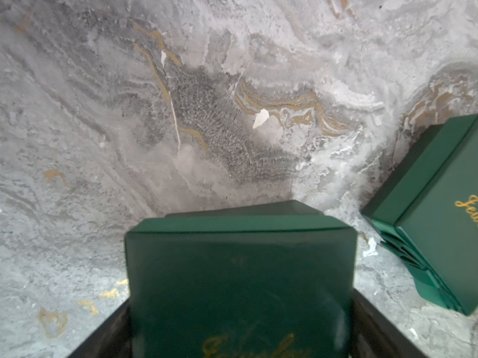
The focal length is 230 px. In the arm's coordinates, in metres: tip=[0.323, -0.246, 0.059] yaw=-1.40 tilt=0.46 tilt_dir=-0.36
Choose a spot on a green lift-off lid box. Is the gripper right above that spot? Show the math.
Green lift-off lid box: pixel (453, 212)
Spot straight below the gripper: (227, 254)
Gap right in the picture ≈ 0.124 m
Gap up in the picture ≈ 0.025 m
Picture right, in the arm's axes = (cos(yaw), sin(yaw)) = (cos(-1.40), sin(-1.40)) = (0.170, -0.985)
Picture up, in the arm's axes = (-sin(yaw), cos(yaw)) = (0.985, 0.170)
Move = gap right × picture right + gap up × picture up = 0.124 × (0.170, -0.985) + 0.025 × (0.985, 0.170) = (0.046, -0.118) m
New position = tip + move = (0.323, -0.246) + (0.046, -0.118) = (0.369, -0.364) m
Length of the move = √(0.046² + (-0.118)²) = 0.127 m
Lined up (within 0.02 m)? 0.127 ≥ 0.02, so no
